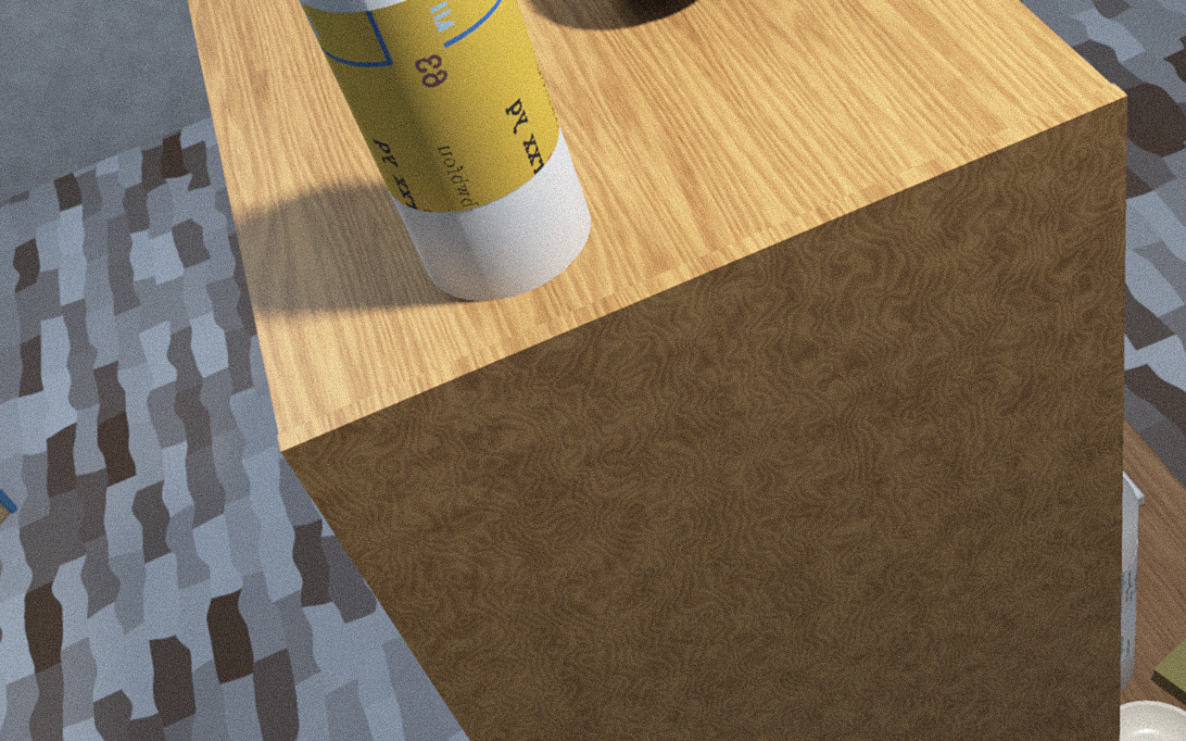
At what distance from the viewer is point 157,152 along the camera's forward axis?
3.594 meters

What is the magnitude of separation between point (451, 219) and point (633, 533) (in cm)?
14.8

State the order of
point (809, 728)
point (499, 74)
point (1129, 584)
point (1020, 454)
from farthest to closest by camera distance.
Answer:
point (1129, 584)
point (809, 728)
point (1020, 454)
point (499, 74)

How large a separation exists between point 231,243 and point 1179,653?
102.60 inches

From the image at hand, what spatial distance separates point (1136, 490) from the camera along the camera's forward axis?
1.116 metres

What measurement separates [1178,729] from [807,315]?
2.151 ft

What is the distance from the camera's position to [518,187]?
1.473 feet

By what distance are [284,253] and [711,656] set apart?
0.243 metres

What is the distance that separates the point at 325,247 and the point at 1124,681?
0.738 m

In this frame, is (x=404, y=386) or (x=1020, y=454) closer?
(x=404, y=386)

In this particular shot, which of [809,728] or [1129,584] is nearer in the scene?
[809,728]

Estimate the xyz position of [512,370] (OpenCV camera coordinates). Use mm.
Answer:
(-26, 0, 462)

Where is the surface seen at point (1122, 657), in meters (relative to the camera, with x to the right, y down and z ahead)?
(0.366, 0.198, 0.994)

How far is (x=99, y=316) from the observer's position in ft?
10.492

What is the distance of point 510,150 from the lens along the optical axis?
1.444 feet

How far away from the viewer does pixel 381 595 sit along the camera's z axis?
51.4 cm

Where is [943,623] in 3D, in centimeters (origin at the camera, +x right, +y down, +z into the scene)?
(15.7, 11.3, 64.1)

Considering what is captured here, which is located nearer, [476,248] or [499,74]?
[499,74]

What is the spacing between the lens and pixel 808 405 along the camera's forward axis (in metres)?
0.517

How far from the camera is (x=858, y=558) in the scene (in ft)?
1.931

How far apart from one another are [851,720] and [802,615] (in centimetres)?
9.7

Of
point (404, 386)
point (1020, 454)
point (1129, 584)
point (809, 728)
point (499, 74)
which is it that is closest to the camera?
point (499, 74)

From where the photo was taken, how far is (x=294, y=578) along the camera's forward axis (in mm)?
2535
